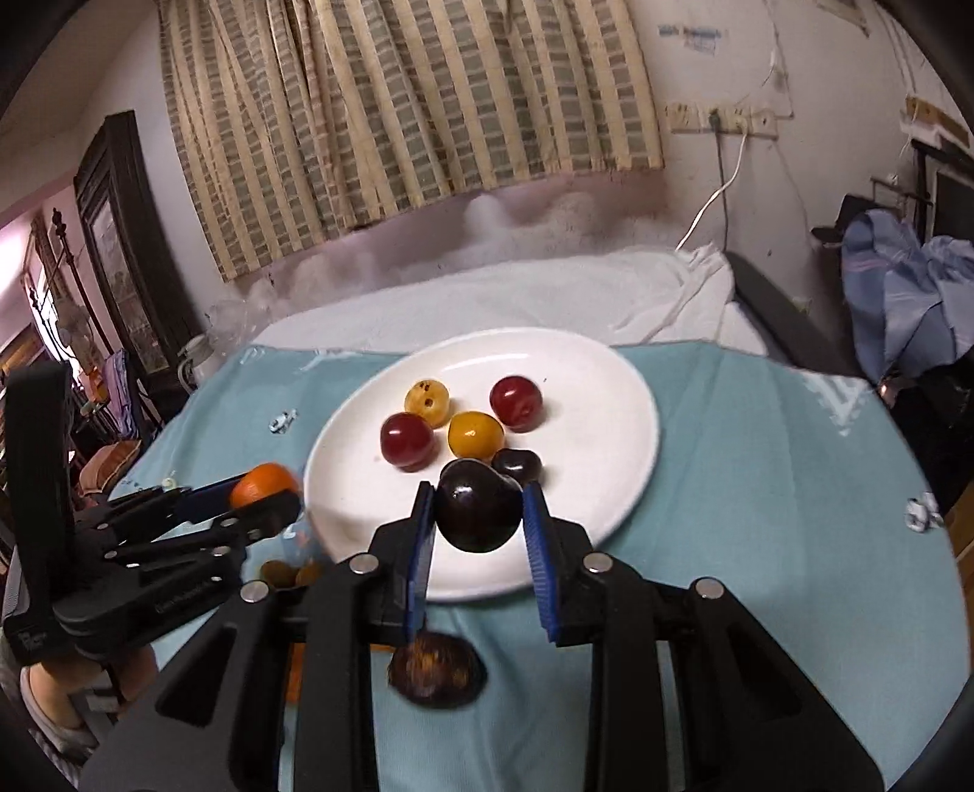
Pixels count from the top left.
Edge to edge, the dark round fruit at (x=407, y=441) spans four centimetres.
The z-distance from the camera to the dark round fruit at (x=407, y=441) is twenty-six centimetres.
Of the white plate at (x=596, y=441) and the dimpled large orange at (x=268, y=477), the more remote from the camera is the white plate.
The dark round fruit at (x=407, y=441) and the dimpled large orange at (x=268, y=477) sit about eleven centimetres from each other.
